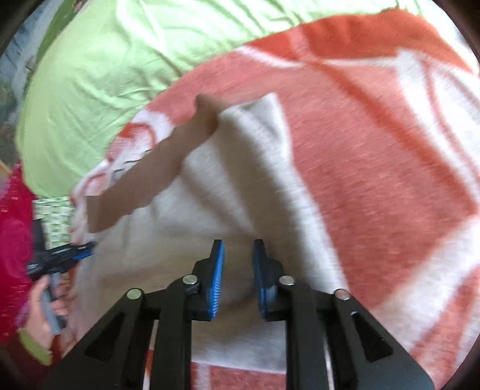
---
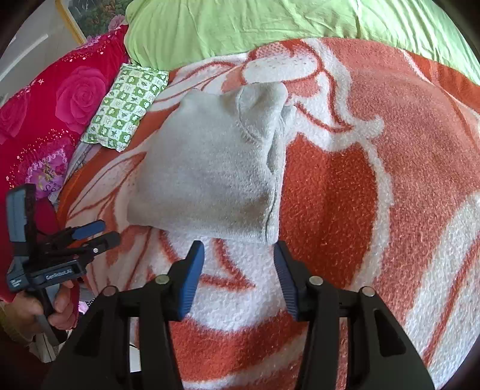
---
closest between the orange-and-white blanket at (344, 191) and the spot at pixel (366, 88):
the orange-and-white blanket at (344, 191)
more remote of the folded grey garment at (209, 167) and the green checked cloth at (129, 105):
the green checked cloth
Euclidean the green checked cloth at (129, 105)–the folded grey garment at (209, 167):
0.498 metres
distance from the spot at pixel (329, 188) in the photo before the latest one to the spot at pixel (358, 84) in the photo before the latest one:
0.126 metres
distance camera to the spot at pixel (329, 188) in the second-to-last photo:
0.129 metres
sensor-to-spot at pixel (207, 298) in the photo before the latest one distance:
0.071 metres
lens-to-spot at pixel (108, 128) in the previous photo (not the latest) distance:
0.312 metres
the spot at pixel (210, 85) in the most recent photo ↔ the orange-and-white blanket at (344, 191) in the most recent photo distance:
0.394 metres
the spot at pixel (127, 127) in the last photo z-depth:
0.468 metres
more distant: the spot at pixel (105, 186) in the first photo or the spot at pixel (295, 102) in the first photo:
the spot at pixel (105, 186) in the first photo
